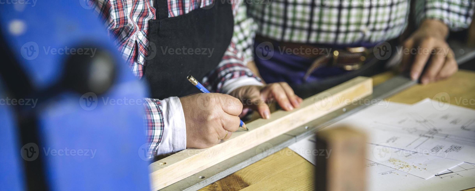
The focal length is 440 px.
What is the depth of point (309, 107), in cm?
76.5
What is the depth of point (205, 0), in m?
0.751
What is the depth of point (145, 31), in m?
0.649
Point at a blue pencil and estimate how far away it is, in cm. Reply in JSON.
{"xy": [206, 90], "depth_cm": 67.7}
